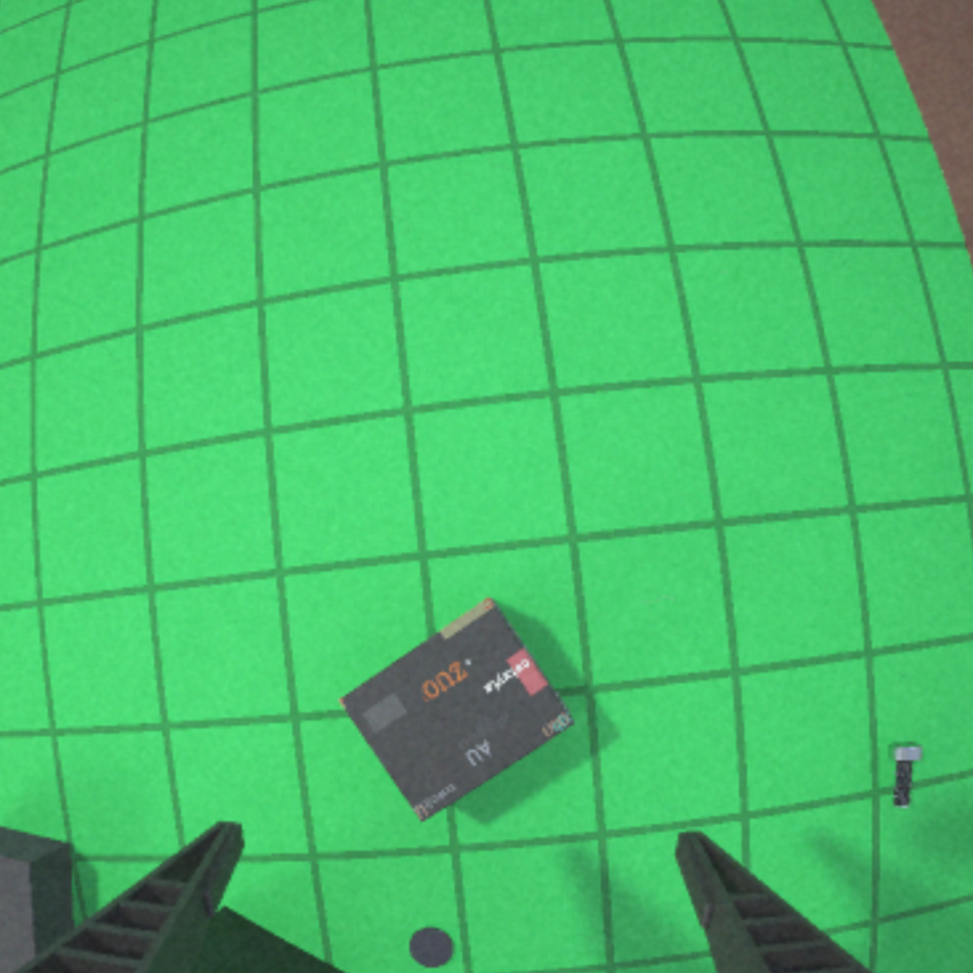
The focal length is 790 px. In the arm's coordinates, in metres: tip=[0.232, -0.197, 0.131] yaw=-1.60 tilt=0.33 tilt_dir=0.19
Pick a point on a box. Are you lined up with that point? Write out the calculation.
Box: pixel (458, 711)
Going straight down, the gripper lands at: (486, 753)
Gap right in the picture ≈ -0.010 m
Gap up in the picture ≈ 0.015 m
Picture right, in the arm's axes = (cos(yaw), sin(yaw)) = (cos(-1.60), sin(-1.60)) = (-0.029, -1.000)
Picture up, in the arm's axes = (-sin(yaw), cos(yaw)) = (1.000, -0.029)
Move = gap right × picture right + gap up × picture up = -0.010 × (-0.029, -1.000) + 0.015 × (1.000, -0.029) = (0.015, 0.010) m
Goal = tip + move = (0.232, -0.197) + (0.015, 0.010) = (0.247, -0.187) m
Distance to move = √(0.015² + 0.010²) = 0.018 m
Lined up (within 0.02 m)? 0.018 < 0.02, so yes
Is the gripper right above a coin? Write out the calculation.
Coin: pixel (432, 947)
Going straight down, the gripper lands at: (486, 753)
Gap right in the picture ≈ -0.022 m
Gap up in the picture ≈ -0.092 m
Picture right, in the arm's axes = (cos(yaw), sin(yaw)) = (cos(-1.60), sin(-1.60)) = (-0.029, -1.000)
Picture up, in the arm's axes = (-sin(yaw), cos(yaw)) = (1.000, -0.029)
Move = gap right × picture right + gap up × picture up = -0.022 × (-0.029, -1.000) + (-0.092) × (1.000, -0.029) = (-0.091, 0.025) m
Goal = tip + move = (0.232, -0.197) + (-0.091, 0.025) = (0.141, -0.172) m
Distance to move = √((-0.091)² + 0.025²) = 0.094 m
Lined up (within 0.02 m)? 0.094 ≥ 0.02, so no
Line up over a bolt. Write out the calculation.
Bolt: pixel (905, 769)
Going straight down, the gripper lands at: (486, 753)
Gap right in the picture ≈ 0.170 m
Gap up in the picture ≈ -0.014 m
Picture right, in the arm's axes = (cos(yaw), sin(yaw)) = (cos(-1.60), sin(-1.60)) = (-0.029, -1.000)
Picture up, in the arm's axes = (-sin(yaw), cos(yaw)) = (1.000, -0.029)
Move = gap right × picture right + gap up × picture up = 0.170 × (-0.029, -1.000) + (-0.014) × (1.000, -0.029) = (-0.019, -0.170) m
Goal = tip + move = (0.232, -0.197) + (-0.019, -0.170) = (0.213, -0.367) m
Distance to move = √((-0.019)² + (-0.170)²) = 0.171 m
Lined up before the move (within 0.02 m)? 0.171 ≥ 0.02, so no
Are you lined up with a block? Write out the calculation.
Block: pixel (11, 902)
Going straight down, the gripper lands at: (486, 753)
Gap right in the picture ≈ -0.203 m
Gap up in the picture ≈ -0.083 m
Picture right, in the arm's axes = (cos(yaw), sin(yaw)) = (cos(-1.60), sin(-1.60)) = (-0.029, -1.000)
Picture up, in the arm's axes = (-sin(yaw), cos(yaw)) = (1.000, -0.029)
Move = gap right × picture right + gap up × picture up = -0.203 × (-0.029, -1.000) + (-0.083) × (1.000, -0.029) = (-0.077, 0.205) m
Goal = tip + move = (0.232, -0.197) + (-0.077, 0.205) = (0.155, 0.008) m
Distance to move = √((-0.077)² + 0.205²) = 0.219 m
Lined up (within 0.02 m)? 0.219 ≥ 0.02, so no
